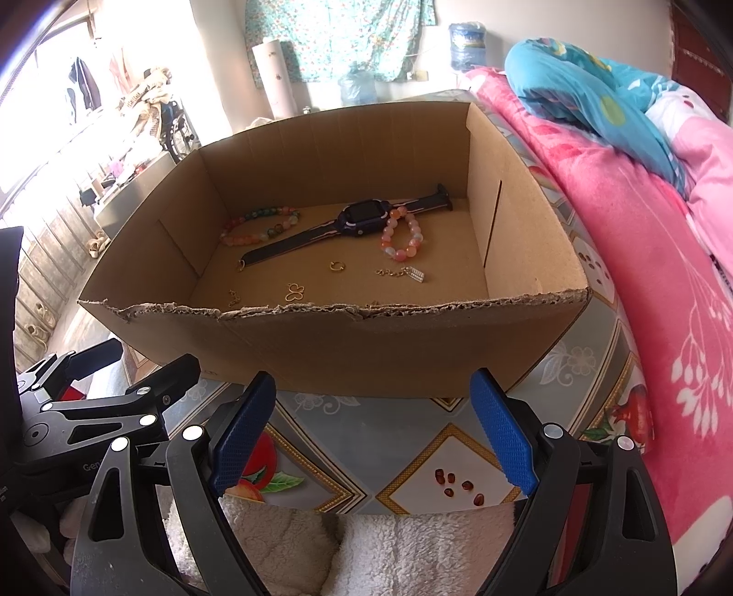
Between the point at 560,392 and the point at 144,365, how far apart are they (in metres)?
0.36

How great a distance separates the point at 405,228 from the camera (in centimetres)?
25.6

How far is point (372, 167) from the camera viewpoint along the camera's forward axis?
0.26 meters

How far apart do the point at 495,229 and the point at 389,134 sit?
13.7 cm

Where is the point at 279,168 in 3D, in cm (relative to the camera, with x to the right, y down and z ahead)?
(-10.2, -14.2, 26.4)

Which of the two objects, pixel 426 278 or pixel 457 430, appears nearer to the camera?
pixel 457 430

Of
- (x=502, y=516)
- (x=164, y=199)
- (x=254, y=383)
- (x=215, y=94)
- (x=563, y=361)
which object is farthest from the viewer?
(x=215, y=94)

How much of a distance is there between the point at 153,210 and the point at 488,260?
297 mm

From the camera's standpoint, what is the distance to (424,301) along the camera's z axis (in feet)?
0.69

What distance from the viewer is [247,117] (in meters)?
1.50

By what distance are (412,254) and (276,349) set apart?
0.501 feet

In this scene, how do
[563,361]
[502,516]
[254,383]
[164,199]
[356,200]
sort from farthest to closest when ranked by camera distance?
[356,200] > [164,199] > [563,361] > [502,516] > [254,383]

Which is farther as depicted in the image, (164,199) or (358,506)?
(164,199)

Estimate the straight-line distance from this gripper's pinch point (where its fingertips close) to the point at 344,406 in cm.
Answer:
6.0

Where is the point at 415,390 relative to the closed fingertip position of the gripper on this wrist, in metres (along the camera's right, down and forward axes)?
(0.022, 0.015, 0.026)

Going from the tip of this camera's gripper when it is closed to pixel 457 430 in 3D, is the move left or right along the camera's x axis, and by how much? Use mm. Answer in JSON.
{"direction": "right", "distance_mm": 50}

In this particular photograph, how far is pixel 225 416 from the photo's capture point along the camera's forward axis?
0.245 feet

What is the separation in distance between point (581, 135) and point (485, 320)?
1.592 feet

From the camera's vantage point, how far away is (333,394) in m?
0.18

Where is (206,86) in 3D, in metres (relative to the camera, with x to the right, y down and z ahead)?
(-1.041, -1.329, 1.121)

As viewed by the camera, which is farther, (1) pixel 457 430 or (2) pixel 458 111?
(2) pixel 458 111

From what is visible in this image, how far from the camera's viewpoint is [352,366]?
12.6cm

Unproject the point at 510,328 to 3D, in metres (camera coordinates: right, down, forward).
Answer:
(0.046, 0.009, 0.088)

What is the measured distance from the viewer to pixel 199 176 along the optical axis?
0.25 meters

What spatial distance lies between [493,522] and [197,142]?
2389mm

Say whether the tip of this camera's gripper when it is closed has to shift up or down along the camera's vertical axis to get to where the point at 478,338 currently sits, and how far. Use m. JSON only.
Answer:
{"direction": "up", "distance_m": 0.023}

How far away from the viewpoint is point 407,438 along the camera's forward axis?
0.16 meters
